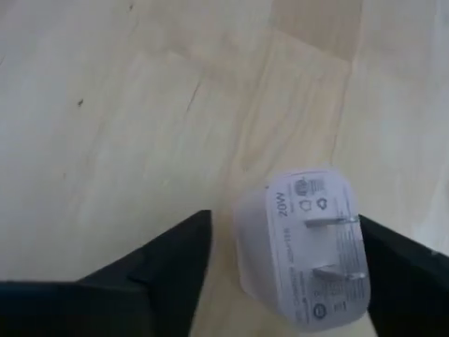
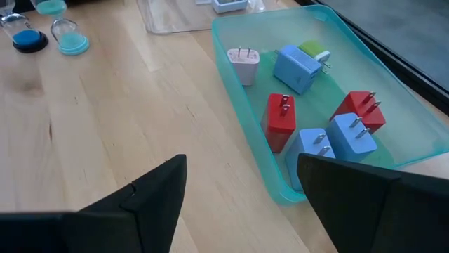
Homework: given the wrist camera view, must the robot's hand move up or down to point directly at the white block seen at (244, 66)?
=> up
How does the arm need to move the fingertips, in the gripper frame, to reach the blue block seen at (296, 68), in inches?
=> right: 3.4, up: 0.8 and forward: 8.5
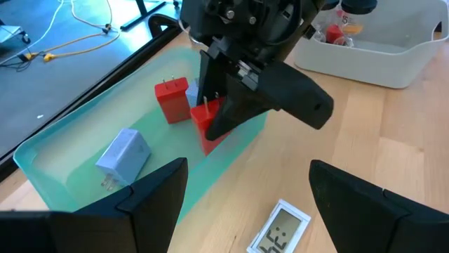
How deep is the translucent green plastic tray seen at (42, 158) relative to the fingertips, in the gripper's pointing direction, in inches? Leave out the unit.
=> 5.5
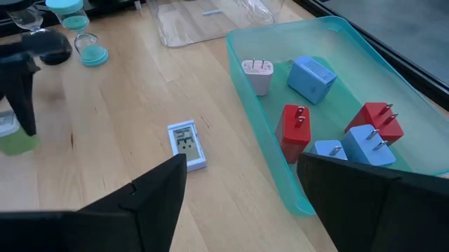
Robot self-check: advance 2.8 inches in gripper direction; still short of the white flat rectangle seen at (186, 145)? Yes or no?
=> yes
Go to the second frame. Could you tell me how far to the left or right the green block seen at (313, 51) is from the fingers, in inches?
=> right: 4.8
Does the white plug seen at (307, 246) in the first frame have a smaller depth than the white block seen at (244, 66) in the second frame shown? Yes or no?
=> yes
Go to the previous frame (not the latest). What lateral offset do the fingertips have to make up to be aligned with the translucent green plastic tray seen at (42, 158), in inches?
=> left: 9.0
